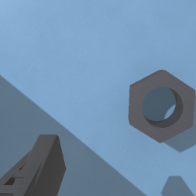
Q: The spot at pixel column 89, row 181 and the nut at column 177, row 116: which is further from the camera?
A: spot at pixel column 89, row 181
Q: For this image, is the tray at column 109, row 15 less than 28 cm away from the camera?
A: yes
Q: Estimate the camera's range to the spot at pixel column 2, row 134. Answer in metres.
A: 0.189
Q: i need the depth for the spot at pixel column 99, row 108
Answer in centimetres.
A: 18.2
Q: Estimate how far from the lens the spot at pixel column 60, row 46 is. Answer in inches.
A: 7.1
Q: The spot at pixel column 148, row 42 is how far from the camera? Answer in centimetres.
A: 17.5
